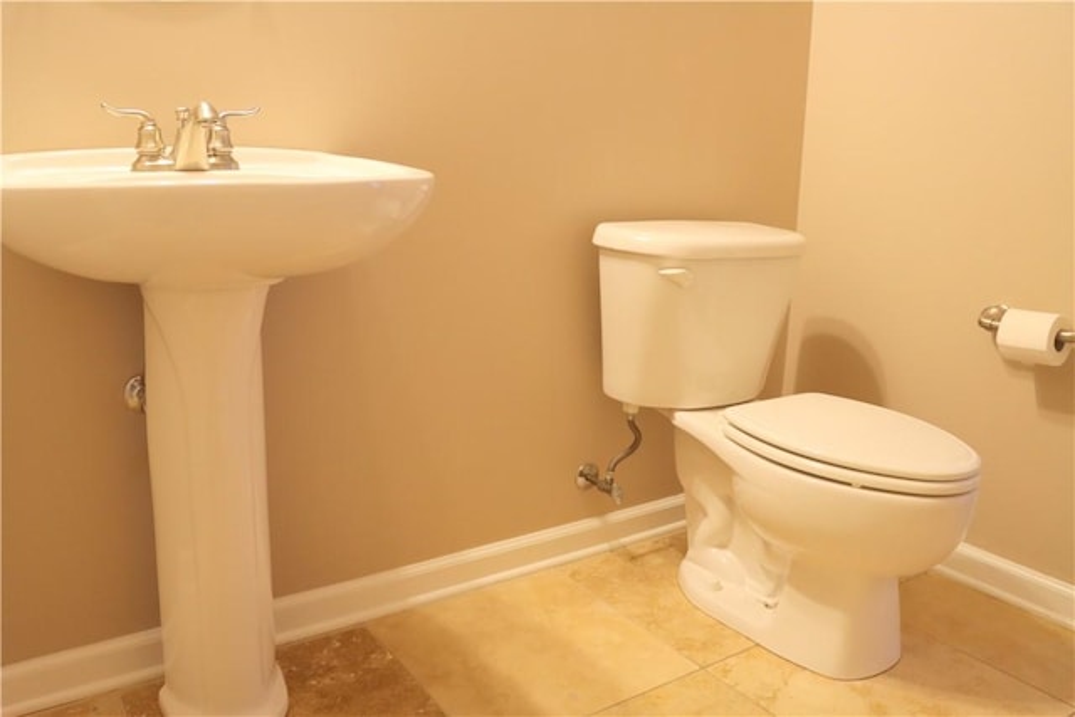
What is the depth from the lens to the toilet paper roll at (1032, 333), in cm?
161.5
